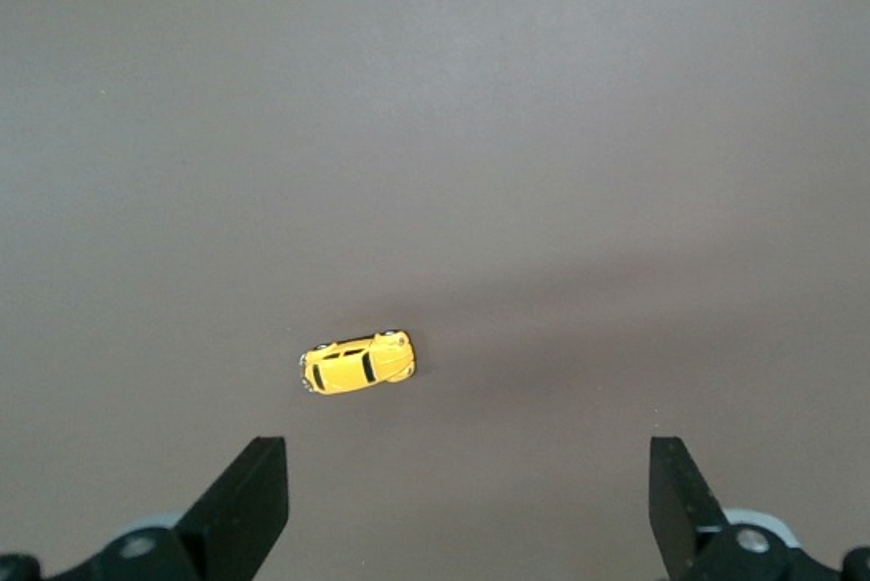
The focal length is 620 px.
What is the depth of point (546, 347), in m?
0.61
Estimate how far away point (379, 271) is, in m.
0.60
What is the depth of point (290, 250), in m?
0.60
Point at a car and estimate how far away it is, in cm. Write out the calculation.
Position in the image: (358, 363)
Endpoints: (302, 375), (414, 352)
Apparent size = √((414 - 302)² + (375 - 352)²) = 114 px
True size ≈ 11.0 cm
Depth = focal length · true size / apparent size = 620 · 11.0 / 114 = 59.8 cm
